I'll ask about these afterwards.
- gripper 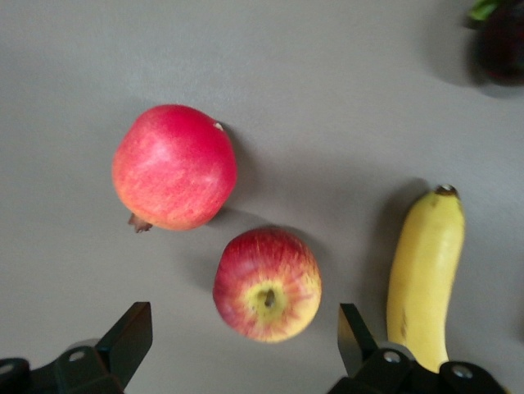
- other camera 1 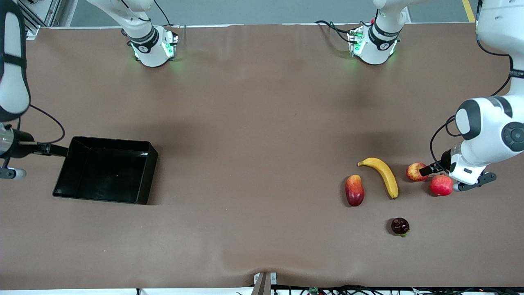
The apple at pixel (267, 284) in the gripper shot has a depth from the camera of 195 millimetres.
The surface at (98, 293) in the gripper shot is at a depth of 270 millimetres.
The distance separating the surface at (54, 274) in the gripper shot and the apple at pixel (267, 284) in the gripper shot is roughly 196 millimetres.
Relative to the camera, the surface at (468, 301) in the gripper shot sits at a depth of 254 millimetres.
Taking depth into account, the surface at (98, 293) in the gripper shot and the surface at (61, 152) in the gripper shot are 121 millimetres apart.
